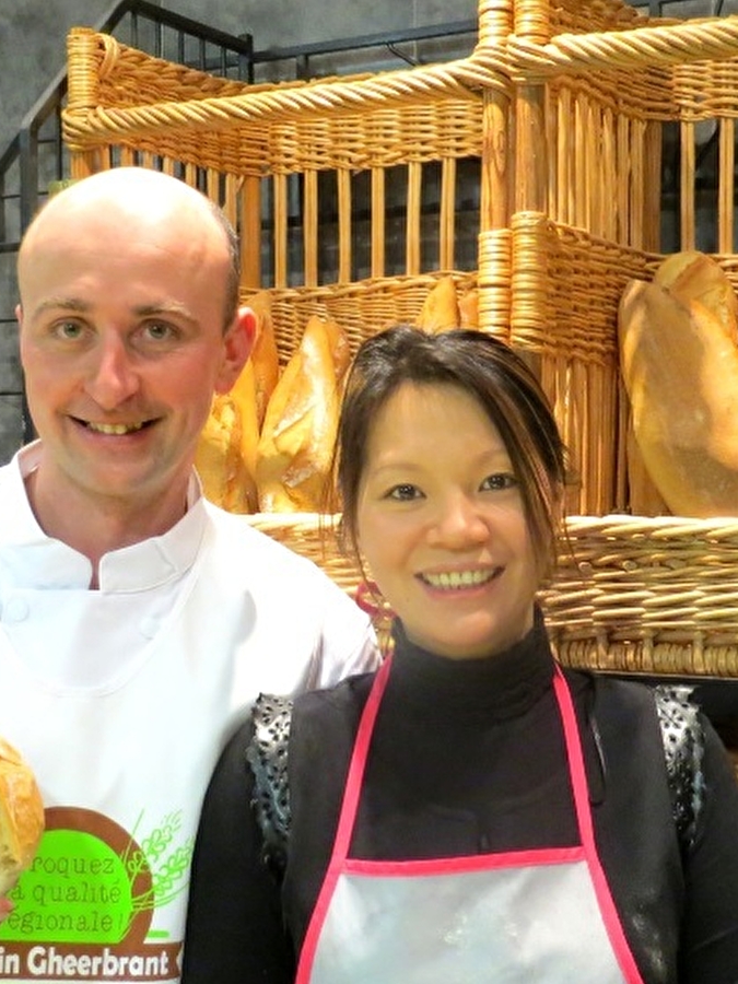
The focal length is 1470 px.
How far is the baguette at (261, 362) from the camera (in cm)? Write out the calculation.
Edge pixels: (252, 294), (265, 415)
Actual span ≈ 17.7 cm
Apparent span = √((265 - 252)² + (415 - 294)²) = 122 px
Distance from the camera = focal length × actual span / apparent span = 1470 × 17.7 / 122 = 213.3 cm
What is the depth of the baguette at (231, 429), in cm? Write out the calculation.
Edge pixels: (251, 361), (240, 514)
Actual span ≈ 20.6 cm
Apparent span = √((251 - 240)² + (514 - 361)²) = 153 px
Distance from the camera = focal length × actual span / apparent span = 1470 × 20.6 / 153 = 197.9 cm
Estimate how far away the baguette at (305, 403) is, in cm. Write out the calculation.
Edge pixels: (313, 316), (296, 513)
Actual span ≈ 25.7 cm
Apparent span = √((313 - 296)² + (513 - 316)²) = 198 px
Distance from the camera = focal length × actual span / apparent span = 1470 × 25.7 / 198 = 190.8 cm
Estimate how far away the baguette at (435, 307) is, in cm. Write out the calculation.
Edge pixels: (442, 276), (442, 331)
Actual span ≈ 7.5 cm
Apparent span = 331 - 276 = 55 px
Distance from the camera = focal length × actual span / apparent span = 1470 × 7.5 / 55 = 200.5 cm
